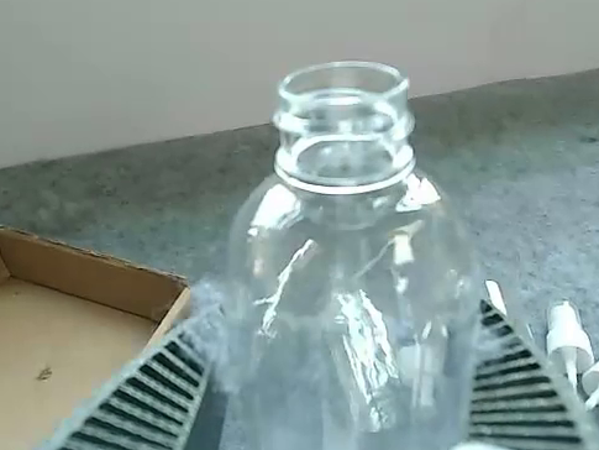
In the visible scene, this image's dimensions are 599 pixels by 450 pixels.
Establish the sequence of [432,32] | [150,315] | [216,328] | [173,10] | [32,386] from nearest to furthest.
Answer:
[216,328]
[32,386]
[150,315]
[173,10]
[432,32]

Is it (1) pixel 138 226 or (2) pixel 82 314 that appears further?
(1) pixel 138 226

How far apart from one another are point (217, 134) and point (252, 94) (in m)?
0.050

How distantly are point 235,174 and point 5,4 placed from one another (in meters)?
0.216

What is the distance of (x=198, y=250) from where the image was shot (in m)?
0.401

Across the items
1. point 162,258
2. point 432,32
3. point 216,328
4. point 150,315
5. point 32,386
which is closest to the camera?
point 216,328

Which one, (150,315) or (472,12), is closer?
(150,315)

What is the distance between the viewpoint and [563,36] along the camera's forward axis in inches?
24.15

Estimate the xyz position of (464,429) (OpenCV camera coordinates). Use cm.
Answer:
(2.6, 3.2, 9.0)

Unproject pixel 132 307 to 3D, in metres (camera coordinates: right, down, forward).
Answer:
(-0.103, 0.051, 0.340)

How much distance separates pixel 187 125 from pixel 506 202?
287 millimetres

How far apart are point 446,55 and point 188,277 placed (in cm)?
36.3

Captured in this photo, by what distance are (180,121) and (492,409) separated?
1.513 feet

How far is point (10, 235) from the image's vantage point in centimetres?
34.9

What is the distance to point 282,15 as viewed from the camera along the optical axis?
0.486 m

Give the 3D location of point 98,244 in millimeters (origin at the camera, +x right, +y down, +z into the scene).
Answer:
(-149, 14, 404)

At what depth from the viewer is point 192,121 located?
0.517 m

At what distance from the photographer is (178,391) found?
0.101m

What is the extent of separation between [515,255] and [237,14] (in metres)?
0.295

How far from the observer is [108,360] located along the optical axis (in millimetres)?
321

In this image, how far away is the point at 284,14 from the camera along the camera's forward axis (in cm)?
48.6

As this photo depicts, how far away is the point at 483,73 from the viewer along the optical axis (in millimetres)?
604

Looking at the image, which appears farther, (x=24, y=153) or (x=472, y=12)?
(x=472, y=12)
